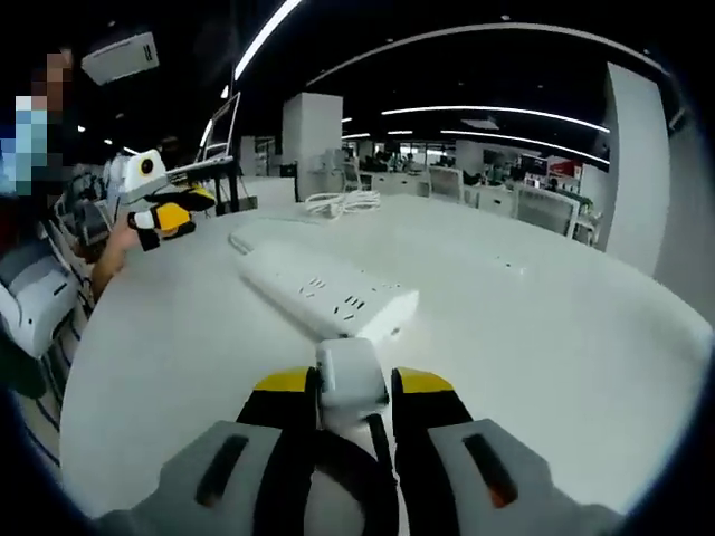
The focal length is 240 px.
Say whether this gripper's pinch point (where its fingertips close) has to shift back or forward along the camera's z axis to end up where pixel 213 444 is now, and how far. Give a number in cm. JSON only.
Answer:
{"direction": "back", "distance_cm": 8.3}

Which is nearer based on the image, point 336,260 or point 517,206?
point 336,260

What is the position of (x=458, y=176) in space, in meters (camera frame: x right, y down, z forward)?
(1.015, -0.891, 2.049)

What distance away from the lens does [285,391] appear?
8.2 cm

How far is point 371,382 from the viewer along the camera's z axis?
107mm

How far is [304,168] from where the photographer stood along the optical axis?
14.631 ft

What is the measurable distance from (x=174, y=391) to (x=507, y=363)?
0.27 metres

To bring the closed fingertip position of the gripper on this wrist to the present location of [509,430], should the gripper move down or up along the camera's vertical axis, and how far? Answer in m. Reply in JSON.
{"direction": "down", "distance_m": 0.054}

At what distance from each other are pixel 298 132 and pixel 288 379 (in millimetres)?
5139

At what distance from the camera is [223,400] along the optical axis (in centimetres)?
12.6

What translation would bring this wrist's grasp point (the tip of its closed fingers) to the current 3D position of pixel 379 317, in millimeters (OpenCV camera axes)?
(7, -17, 49)

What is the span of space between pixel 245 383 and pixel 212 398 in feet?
0.09

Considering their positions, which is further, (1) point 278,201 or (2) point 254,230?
(1) point 278,201

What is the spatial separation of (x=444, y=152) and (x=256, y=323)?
5.59 m

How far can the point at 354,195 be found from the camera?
0.64 meters

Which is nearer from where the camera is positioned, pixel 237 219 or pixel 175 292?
pixel 175 292

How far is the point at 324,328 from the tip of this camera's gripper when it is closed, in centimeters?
6.6

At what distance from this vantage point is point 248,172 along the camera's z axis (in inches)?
193.96

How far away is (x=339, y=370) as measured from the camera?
11.3 cm

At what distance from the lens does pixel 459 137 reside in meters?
4.39

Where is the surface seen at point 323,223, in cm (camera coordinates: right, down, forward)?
(-7.4, -10.0, 53.4)

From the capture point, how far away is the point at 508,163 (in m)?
3.95

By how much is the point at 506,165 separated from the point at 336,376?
5.49 metres

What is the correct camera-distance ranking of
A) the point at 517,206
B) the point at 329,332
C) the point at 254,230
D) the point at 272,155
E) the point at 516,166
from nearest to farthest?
1. the point at 329,332
2. the point at 254,230
3. the point at 517,206
4. the point at 516,166
5. the point at 272,155

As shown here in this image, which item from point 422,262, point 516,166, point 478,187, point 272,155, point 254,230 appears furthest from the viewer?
point 272,155

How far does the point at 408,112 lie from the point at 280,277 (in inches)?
223.45

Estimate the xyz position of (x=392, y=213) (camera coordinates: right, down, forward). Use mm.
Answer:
(109, -157, 673)
